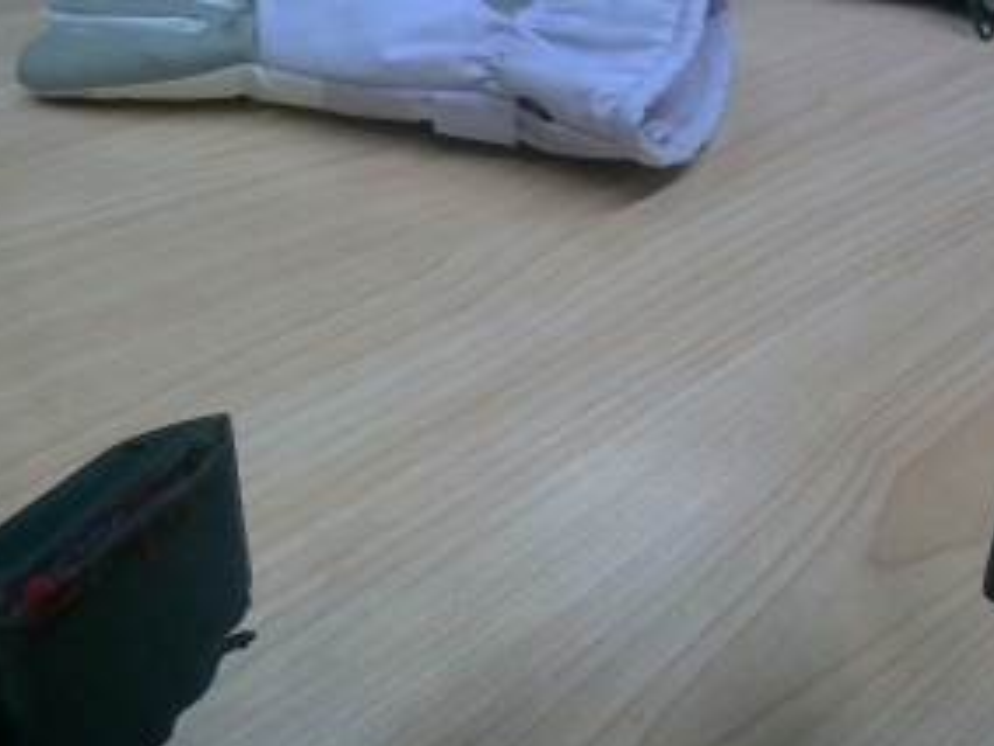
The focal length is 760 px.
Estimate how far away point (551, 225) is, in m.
0.22
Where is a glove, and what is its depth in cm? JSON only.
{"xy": [575, 78], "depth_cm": 21.2}
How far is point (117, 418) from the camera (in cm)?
16.6
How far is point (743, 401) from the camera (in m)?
0.17
